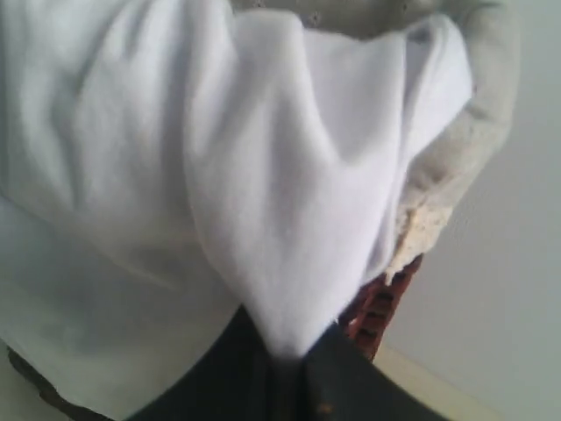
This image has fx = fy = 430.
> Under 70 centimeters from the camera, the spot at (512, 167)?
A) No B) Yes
B
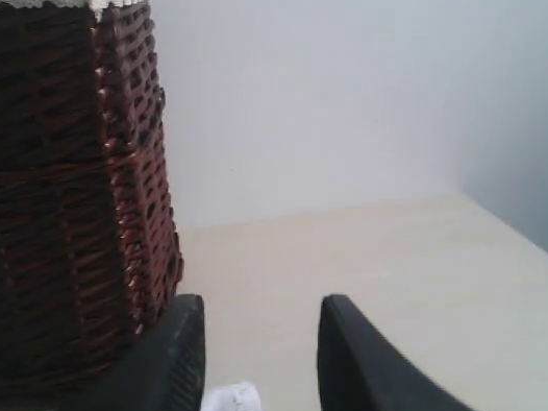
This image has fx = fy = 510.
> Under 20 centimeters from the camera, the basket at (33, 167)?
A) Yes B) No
B
